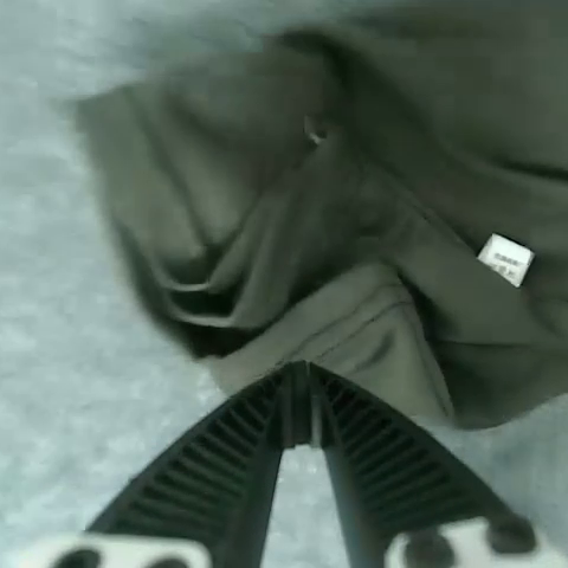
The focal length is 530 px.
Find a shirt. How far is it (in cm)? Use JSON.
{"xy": [436, 213], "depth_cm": 17.9}
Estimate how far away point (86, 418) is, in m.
0.224
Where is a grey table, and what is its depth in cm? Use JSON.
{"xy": [33, 392], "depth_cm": 22.1}
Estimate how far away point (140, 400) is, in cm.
22.2
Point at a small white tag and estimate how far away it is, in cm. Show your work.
Location: (505, 259)
Edge pixels: (486, 244), (526, 271)
Size in pixels = √((526 − 486)² + (271 − 244)²) = 48 px
Real size ≈ 1.6 cm
Depth = focal length × real size ÷ size in pixels = 530 × 1.6 ÷ 48 = 17.7 cm
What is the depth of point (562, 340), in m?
0.180
